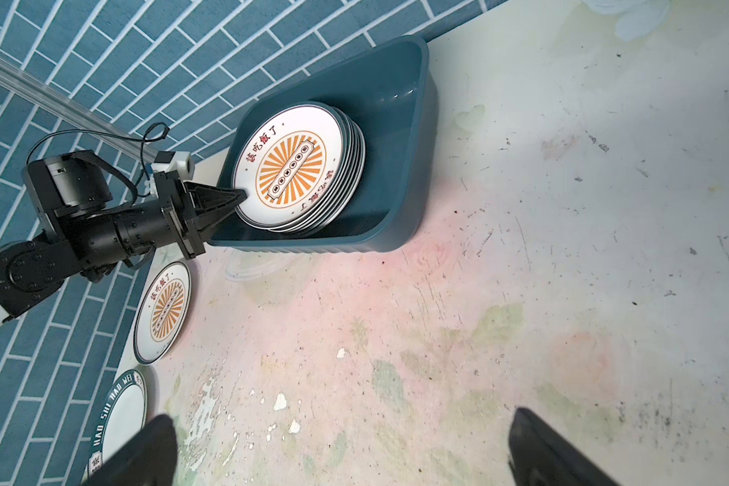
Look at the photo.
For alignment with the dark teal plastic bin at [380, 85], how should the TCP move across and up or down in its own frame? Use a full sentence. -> The sideways and vertical offset from the gripper's axis to the dark teal plastic bin at [380, 85] is 6.6 cm to the right and 4.9 cm up.
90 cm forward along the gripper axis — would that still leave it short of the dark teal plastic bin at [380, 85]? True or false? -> false
